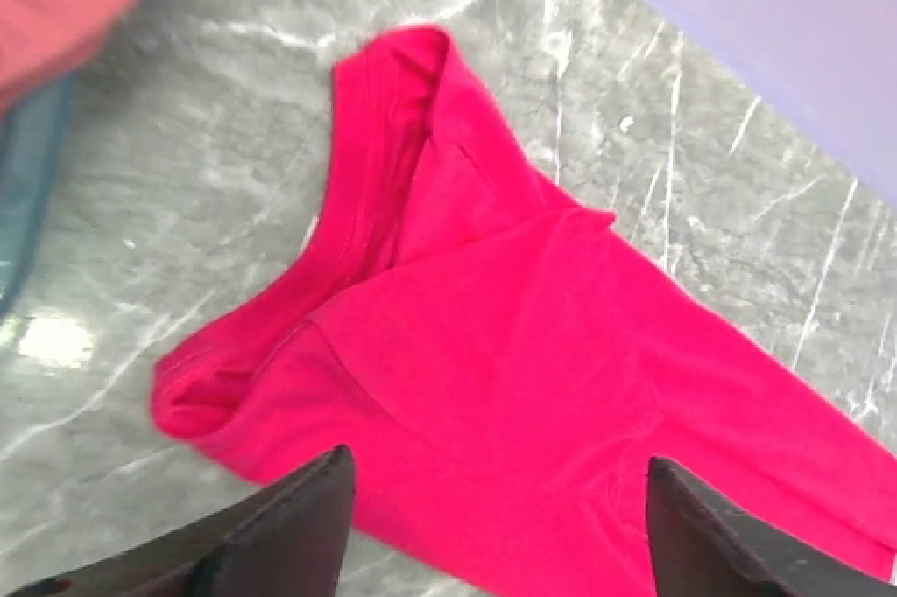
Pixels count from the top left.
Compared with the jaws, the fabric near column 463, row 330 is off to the left.
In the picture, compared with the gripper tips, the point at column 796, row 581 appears lower.
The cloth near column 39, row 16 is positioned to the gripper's left.
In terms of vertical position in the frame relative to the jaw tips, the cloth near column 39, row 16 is further up.
